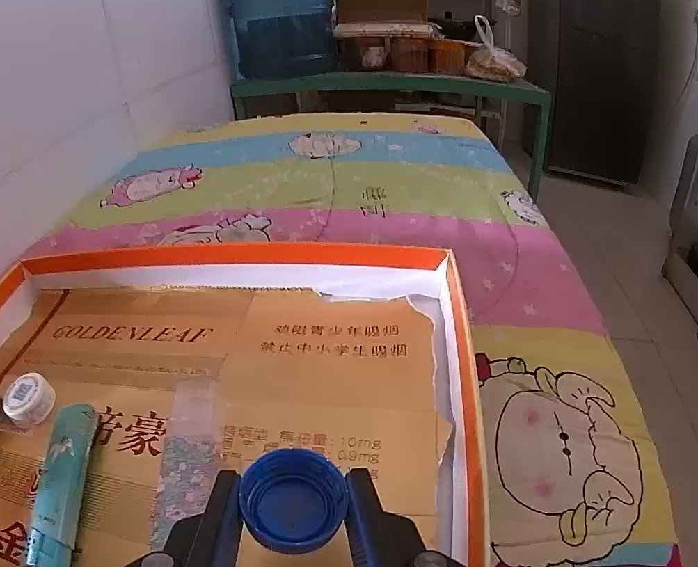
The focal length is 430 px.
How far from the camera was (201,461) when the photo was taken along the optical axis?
0.443 feet

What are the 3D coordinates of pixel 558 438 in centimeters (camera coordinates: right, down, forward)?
(9.7, 6.5, 16.8)

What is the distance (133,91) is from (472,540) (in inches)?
27.63

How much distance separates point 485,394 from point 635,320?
1.17m

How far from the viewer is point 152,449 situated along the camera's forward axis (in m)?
0.16

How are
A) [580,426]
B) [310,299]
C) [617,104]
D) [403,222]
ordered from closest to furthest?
1. [580,426]
2. [310,299]
3. [403,222]
4. [617,104]

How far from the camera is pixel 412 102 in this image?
1.71m

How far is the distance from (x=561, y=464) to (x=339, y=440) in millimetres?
99

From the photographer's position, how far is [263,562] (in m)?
0.12

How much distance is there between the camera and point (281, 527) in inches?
3.99

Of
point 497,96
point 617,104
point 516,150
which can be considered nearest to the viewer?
point 497,96

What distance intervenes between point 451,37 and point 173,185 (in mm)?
1963

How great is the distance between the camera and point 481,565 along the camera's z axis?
0.10 metres

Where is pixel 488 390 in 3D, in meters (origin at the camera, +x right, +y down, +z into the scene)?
(0.068, 0.048, 0.192)

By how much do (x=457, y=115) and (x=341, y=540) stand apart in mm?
1801

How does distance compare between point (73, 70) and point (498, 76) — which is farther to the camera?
point (498, 76)

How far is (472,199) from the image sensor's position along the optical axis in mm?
369

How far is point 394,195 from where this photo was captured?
1.219 feet

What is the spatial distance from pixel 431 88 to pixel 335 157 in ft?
2.20

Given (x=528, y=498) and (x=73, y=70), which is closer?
(x=528, y=498)

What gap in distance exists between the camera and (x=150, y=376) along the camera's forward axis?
195 mm

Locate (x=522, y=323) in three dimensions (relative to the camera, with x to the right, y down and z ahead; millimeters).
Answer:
(100, 19, 232)

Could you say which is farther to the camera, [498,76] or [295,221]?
[498,76]
